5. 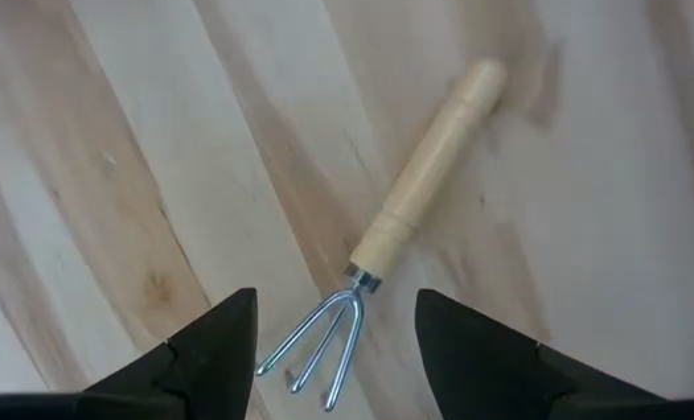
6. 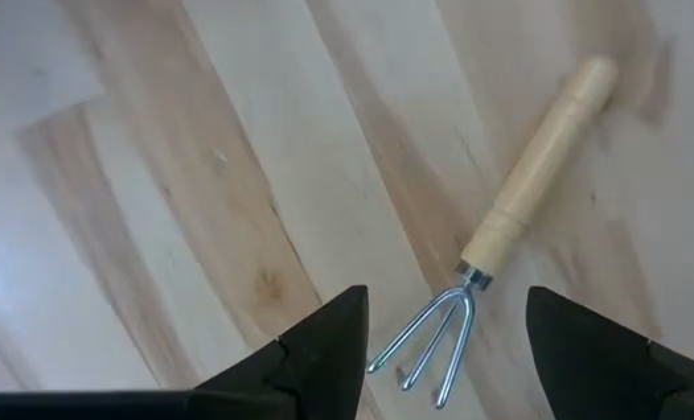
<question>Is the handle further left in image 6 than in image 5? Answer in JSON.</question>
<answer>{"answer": "no"}</answer>
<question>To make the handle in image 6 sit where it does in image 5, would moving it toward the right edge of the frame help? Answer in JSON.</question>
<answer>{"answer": "no"}</answer>
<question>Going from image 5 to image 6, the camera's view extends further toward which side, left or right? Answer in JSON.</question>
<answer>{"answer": "left"}</answer>
